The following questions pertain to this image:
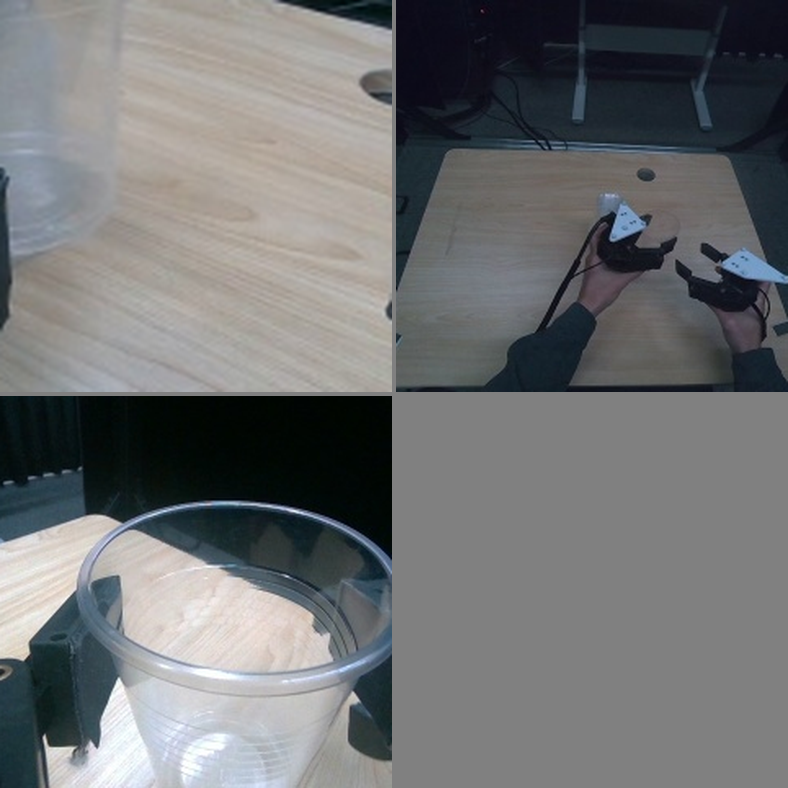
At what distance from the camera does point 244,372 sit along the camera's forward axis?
9.50 inches

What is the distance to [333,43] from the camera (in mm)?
467

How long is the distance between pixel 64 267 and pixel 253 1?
321mm

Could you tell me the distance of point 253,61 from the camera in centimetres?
43.8

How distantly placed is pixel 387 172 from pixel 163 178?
0.117 m

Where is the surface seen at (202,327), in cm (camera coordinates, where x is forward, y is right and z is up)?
(25.6, 0.2, -5.1)

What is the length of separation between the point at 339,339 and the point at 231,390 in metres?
0.050

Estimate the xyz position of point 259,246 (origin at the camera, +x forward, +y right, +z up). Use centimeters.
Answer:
(29.5, 2.7, -2.3)

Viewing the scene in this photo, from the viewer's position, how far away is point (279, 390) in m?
0.237

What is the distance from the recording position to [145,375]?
0.776ft

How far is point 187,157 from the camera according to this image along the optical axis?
13.63 inches

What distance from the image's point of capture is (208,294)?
10.62 inches

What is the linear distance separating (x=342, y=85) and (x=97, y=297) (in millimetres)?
232

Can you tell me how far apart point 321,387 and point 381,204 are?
0.117 meters

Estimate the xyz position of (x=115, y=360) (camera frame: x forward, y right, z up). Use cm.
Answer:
(24.1, -3.0, -6.1)

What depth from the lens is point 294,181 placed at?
33.6 centimetres

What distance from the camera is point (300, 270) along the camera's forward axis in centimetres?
28.6
